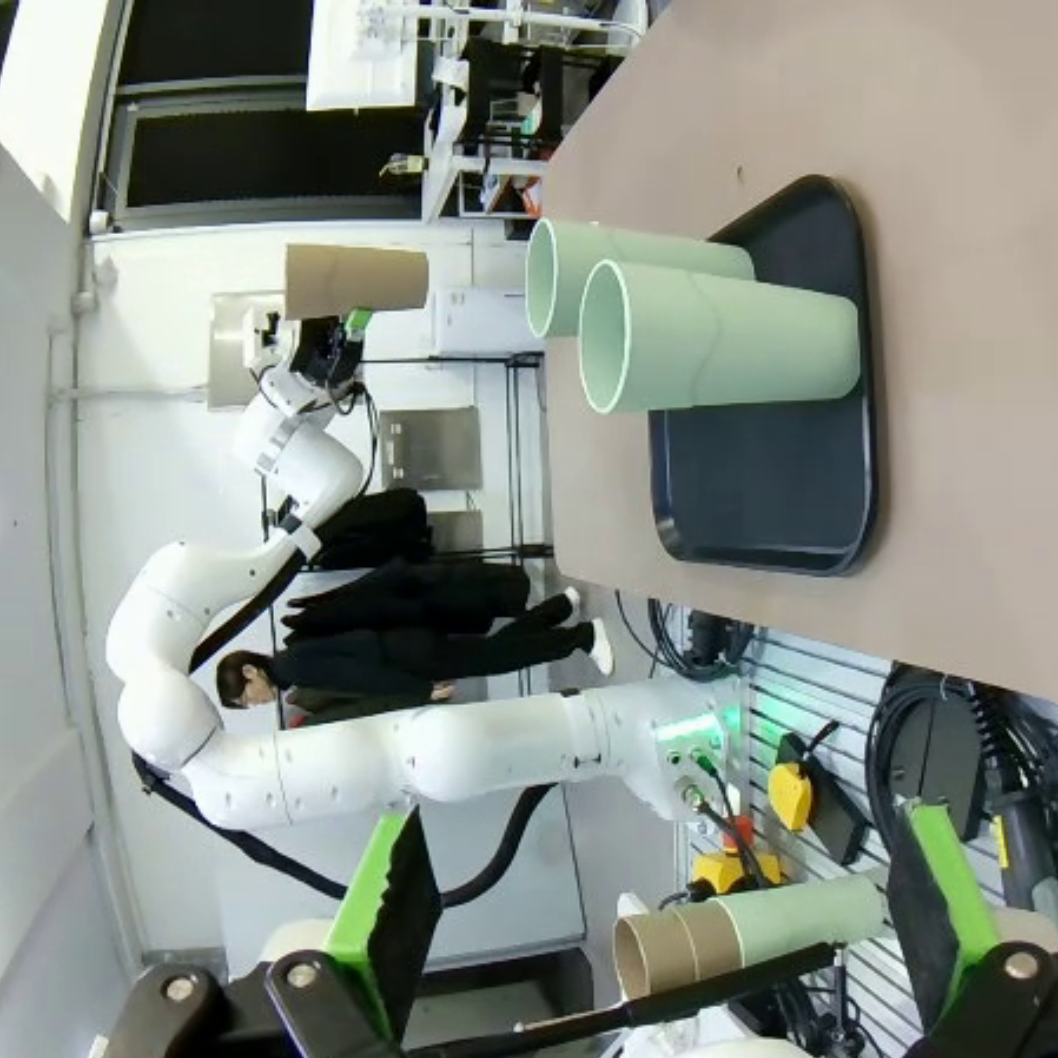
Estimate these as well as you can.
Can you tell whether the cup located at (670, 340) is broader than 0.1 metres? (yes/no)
no
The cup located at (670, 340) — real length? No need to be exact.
Along its longest axis, the cup located at (670, 340) measures 0.17 metres.
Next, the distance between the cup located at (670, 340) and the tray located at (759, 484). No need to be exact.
A straight line from the cup located at (670, 340) to the tray located at (759, 484) would be 0.22 metres long.
